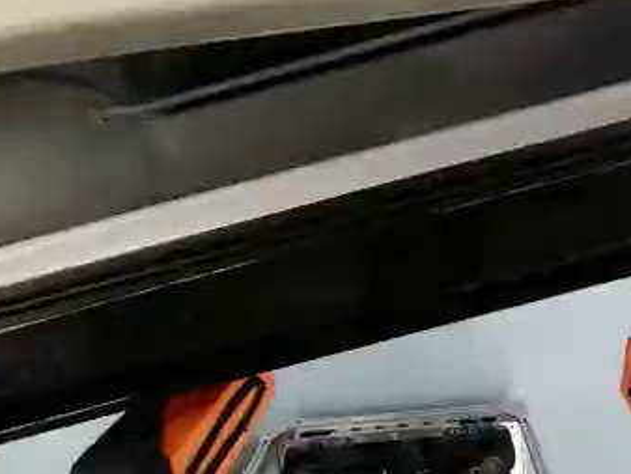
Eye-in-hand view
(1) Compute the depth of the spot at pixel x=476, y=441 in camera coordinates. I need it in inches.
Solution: 34.3 in
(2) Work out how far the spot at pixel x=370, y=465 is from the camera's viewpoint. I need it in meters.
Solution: 0.914 m
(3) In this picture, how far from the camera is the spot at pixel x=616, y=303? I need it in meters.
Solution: 0.827 m
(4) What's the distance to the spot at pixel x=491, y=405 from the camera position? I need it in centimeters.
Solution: 92.3 cm
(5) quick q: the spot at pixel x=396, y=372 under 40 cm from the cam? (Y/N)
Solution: N
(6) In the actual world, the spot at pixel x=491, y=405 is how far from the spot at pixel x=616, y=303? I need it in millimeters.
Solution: 359 mm
